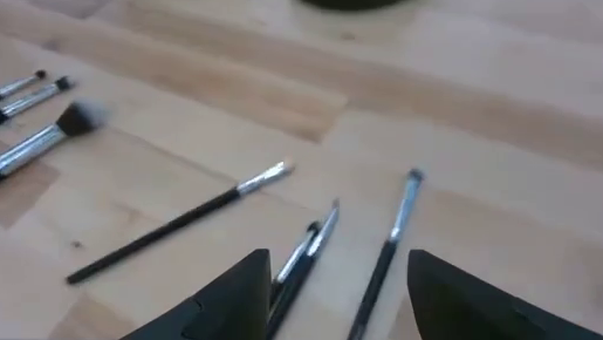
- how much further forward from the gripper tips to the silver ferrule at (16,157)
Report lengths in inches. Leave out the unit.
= 6.0
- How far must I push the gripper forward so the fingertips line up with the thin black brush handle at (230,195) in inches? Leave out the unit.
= 4.4
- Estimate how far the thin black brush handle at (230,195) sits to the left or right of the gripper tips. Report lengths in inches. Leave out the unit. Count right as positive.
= -2.1
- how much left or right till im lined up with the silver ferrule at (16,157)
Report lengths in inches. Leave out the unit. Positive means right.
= -8.1
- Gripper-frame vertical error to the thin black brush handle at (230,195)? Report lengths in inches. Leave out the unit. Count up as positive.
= -0.9
